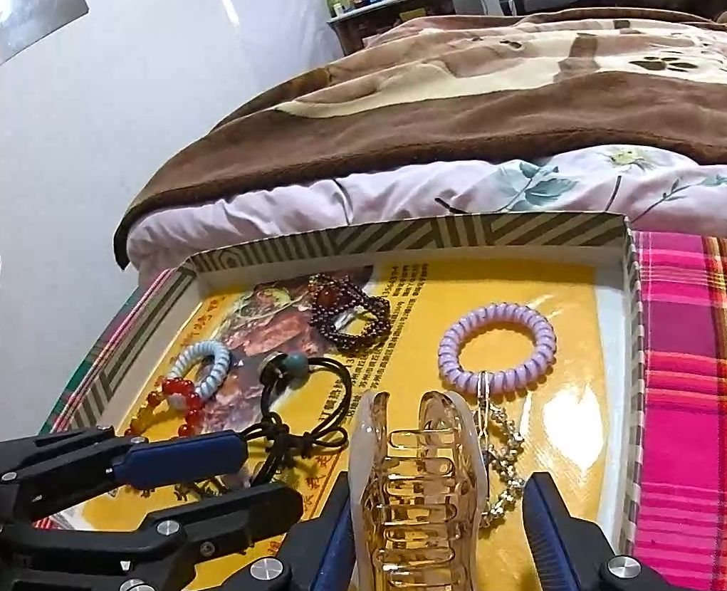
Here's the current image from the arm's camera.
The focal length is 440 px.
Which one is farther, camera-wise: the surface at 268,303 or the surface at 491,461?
the surface at 268,303
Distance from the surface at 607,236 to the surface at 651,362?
2.8 inches
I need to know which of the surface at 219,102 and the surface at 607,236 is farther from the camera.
the surface at 219,102
